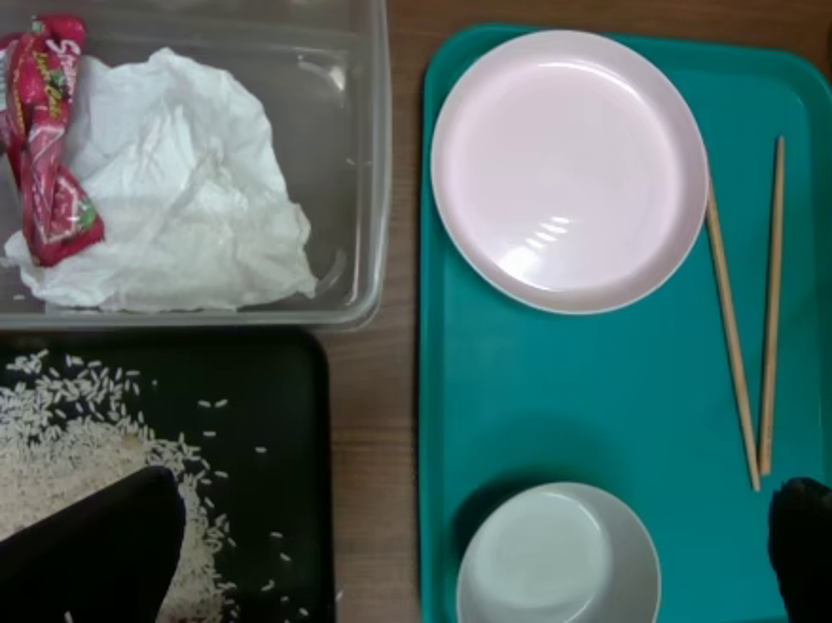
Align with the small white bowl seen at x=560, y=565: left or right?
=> right
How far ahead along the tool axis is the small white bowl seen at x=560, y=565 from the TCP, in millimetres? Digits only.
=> 201
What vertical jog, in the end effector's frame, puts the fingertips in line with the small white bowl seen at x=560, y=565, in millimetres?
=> 260 down
